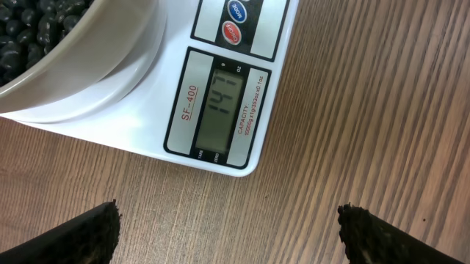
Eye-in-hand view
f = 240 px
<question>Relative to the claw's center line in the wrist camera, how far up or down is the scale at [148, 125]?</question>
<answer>Move 0.4 inches up.</answer>
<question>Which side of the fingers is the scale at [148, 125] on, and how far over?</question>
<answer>Best guess: 2.1 inches left.</answer>
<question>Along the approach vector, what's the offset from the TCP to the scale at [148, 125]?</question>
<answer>Roughly 2.6 inches.</answer>
